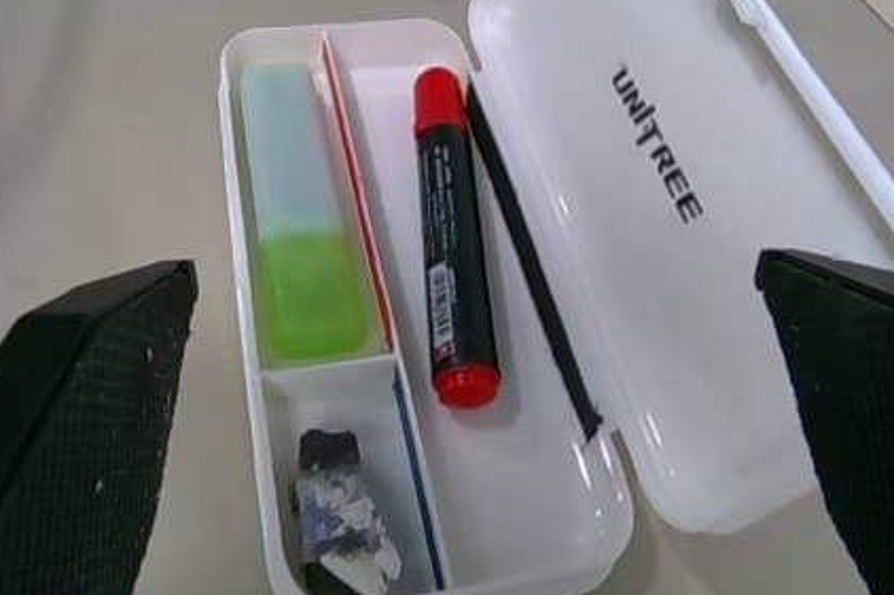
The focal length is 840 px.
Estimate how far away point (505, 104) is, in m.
0.282
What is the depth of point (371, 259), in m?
0.251
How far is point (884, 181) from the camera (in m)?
0.158
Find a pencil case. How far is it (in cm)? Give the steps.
Position in the image: (681, 155)
Endpoints: (252, 435), (818, 76)
Apparent size = √((818 - 252)² + (435 - 76)²) = 670 px
Physical size ≈ 16.0 cm
Distance from the camera = focal length × physical size / apparent size = 840 × 16.0 / 670 = 20.1 cm
